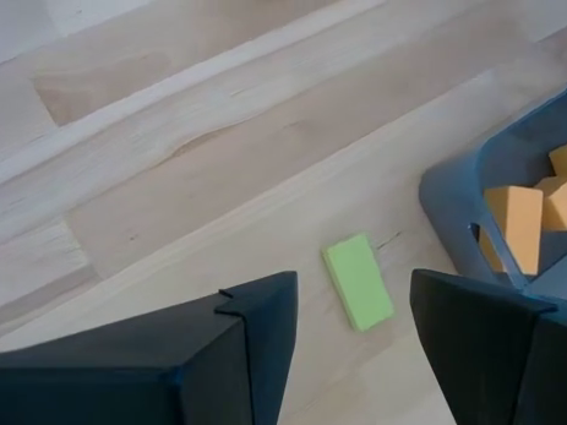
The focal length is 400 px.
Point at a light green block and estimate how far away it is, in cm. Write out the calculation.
Position in the image: (356, 284)
Opposite edges: (343, 240), (375, 325)
Size in the image = √((375 - 343)² + (325 - 240)²) = 91 px
Actual size ≈ 6.2 cm
Depth = focal length · actual size / size in the image = 400 · 6.2 / 91 = 27.3 cm
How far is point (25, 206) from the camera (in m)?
0.228
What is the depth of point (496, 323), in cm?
7.1
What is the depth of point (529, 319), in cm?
6.2
